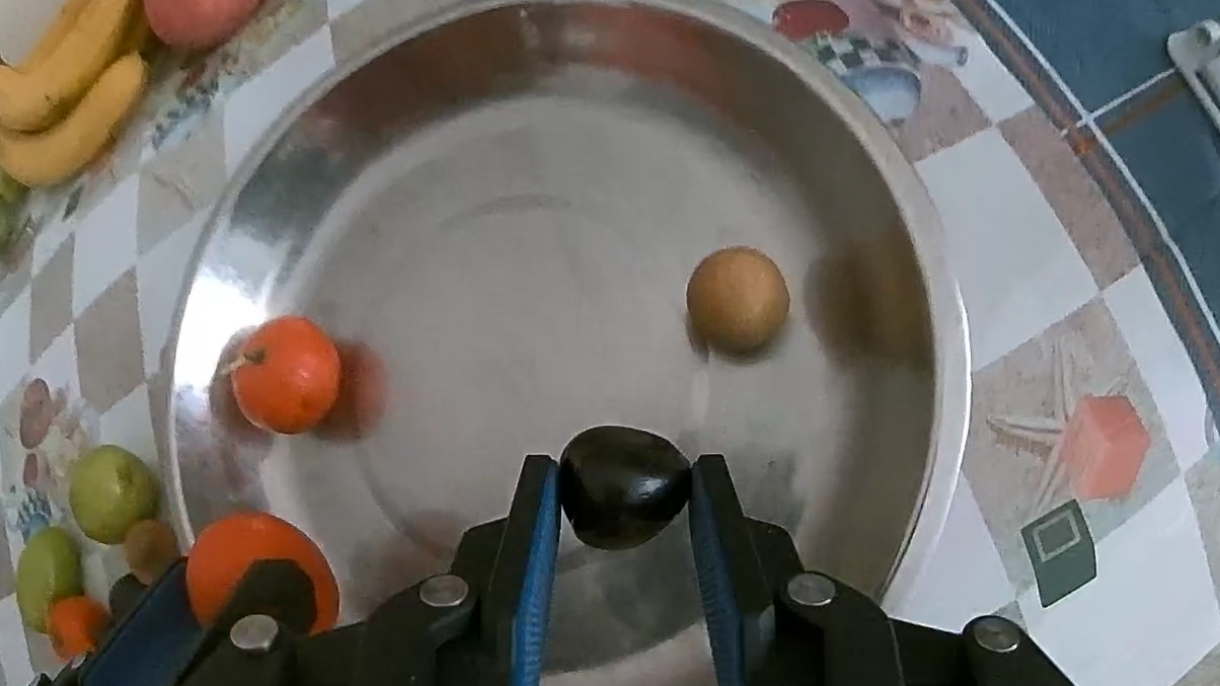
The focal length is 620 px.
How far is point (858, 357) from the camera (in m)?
0.144
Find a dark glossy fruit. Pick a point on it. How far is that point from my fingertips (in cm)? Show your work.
Where the fingertips would meet: at (622, 486), depth ≈ 12.9 cm
Dark glossy fruit: at (624, 498), depth ≈ 11.2 cm
Forward = object depth - fingertip depth = 11.2 - 12.9 = -1.7 cm
Right of the fingertips ≈ 0.0 cm
Down from the fingertips ≈ -0.2 cm
Straight-line distance = sqrt(forward^2 + right^2 + down^2) = sqrt((-1.7)^2 + 0.0^2 + (-0.2)^2) = 1.7 cm
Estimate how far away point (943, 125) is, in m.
0.164
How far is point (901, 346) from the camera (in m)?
0.131
